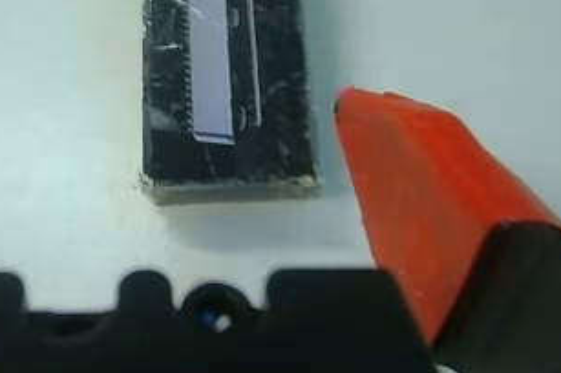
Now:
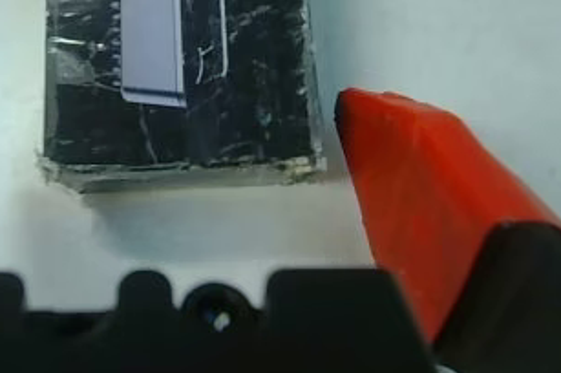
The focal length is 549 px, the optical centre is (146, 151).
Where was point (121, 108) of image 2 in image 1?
[193, 145]
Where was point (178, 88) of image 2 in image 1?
[229, 132]
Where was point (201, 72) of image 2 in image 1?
[244, 122]
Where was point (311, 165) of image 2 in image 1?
[314, 181]
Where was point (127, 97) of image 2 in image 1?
[196, 138]
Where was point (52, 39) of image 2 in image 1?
[146, 101]
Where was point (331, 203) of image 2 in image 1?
[332, 211]
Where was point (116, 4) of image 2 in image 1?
[187, 79]
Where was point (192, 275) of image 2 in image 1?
[238, 259]
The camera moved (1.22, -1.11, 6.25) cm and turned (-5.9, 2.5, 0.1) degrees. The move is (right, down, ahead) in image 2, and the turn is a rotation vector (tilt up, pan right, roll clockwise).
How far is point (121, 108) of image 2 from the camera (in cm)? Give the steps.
In image 1: (193, 145)
Lens distortion: small
Without the rotation = (193, 145) rotated by (5.9, -2.5, -0.1) degrees = (169, 88)
Disparity in x = 169 - 121 = 48 px
Pixels from centre = 169 - 146 = 23 px
Depth = (focal length * move right - pixels from centre * move ahead) / disparity = (549 * 1.22 - 23 * 6.25) / 48 = (669.78 - 143.75) / 48 = 526.03 / 48 = 11.0 cm
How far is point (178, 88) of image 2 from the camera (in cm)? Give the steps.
In image 1: (229, 132)
Lens distortion: small
Without the rotation = (229, 132) rotated by (5.9, -2.5, -0.1) degrees = (205, 75)
Disparity in x = 205 - 178 = 27 px
Pixels from centre = 205 - 146 = 59 px
Depth = (focal length * move right - pixels from centre * move ahead) / disparity = (549 * 1.22 - 59 * 6.25) / 27 = (669.78 - 368.75) / 27 = 301.03 / 27 = 11.1 cm
